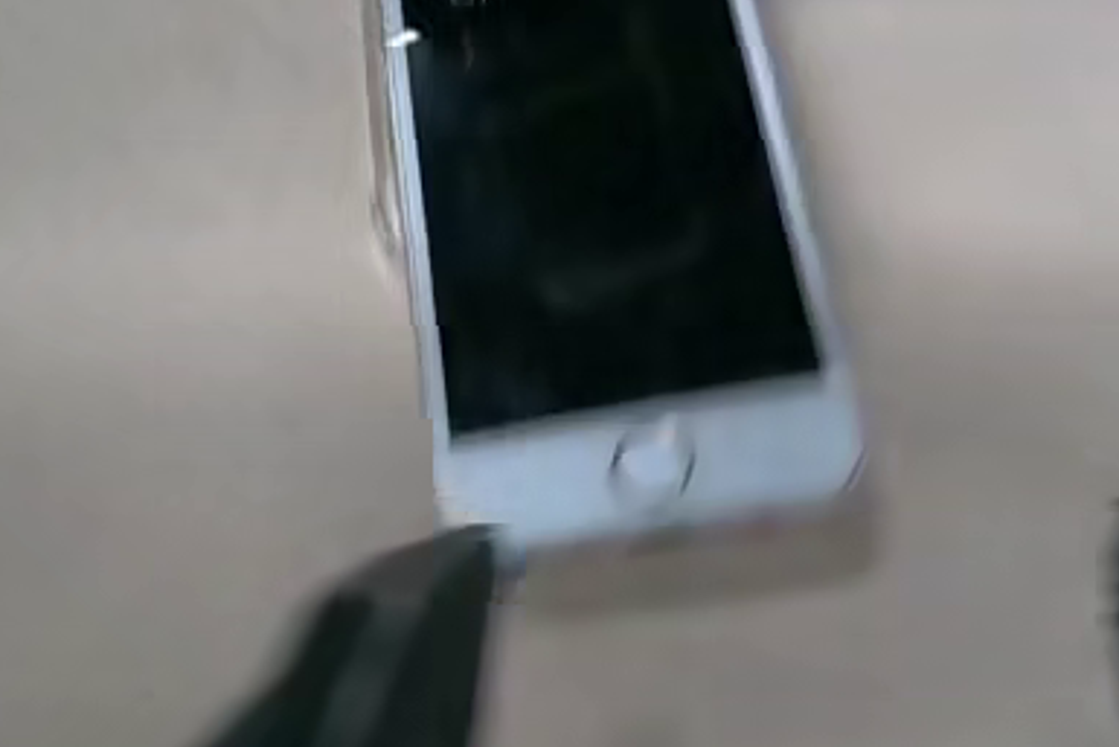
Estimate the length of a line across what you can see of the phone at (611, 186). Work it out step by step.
Physical size ≈ 5.9 cm
Endpoints: (393, 228), (792, 152)
Size in the image = √((792 - 393)² + (228 - 152)²) = 406 px
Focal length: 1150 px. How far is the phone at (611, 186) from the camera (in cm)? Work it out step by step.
Distance = focal length × physical size / size in the image = 1150 × 5.9 / 406 = 16.7 cm
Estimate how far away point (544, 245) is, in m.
0.162
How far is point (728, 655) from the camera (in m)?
0.155
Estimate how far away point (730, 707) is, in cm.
15.2
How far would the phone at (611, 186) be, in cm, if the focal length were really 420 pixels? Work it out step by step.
Distance = focal length × physical size / size in the image = 420 × 5.9 / 406 = 6.1 cm
